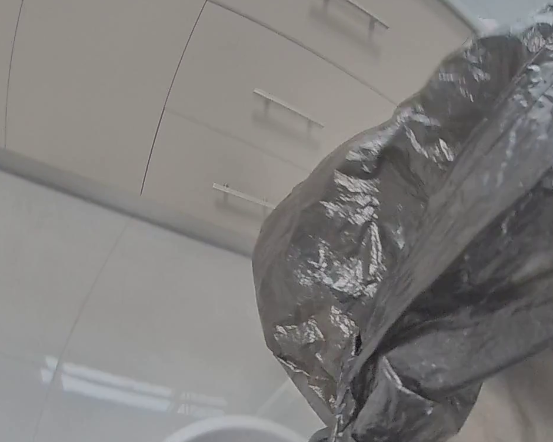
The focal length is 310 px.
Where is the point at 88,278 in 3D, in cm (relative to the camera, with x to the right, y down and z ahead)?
(-41.0, 10.9, 61.1)

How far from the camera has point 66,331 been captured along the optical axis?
19.66 inches

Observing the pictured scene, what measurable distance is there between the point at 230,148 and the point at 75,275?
0.425m

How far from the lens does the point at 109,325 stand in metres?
0.551

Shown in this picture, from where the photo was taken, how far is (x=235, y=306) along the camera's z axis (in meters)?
0.730

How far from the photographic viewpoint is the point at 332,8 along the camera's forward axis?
1.633 ft

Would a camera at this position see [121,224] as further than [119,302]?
Yes

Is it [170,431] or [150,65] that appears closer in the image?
[170,431]

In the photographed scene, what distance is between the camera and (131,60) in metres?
0.552

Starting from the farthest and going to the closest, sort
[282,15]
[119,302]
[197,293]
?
[197,293] > [119,302] > [282,15]

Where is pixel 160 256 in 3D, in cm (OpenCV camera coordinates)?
(-29.2, 8.2, 75.1)

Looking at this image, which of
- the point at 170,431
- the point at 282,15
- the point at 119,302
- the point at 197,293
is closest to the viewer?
the point at 170,431

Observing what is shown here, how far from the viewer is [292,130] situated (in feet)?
2.076

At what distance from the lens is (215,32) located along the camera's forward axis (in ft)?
1.731

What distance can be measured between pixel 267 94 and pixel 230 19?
0.509 feet

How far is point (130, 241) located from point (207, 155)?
0.295 meters

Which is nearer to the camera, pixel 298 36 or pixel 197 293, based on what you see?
pixel 298 36

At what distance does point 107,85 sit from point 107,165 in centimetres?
17.9

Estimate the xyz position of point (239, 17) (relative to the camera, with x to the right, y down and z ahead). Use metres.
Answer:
(-0.077, -0.367, 0.513)

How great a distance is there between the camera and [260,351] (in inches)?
25.54

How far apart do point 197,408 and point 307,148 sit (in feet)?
1.845

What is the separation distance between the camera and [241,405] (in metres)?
0.529

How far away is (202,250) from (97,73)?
49.1 centimetres
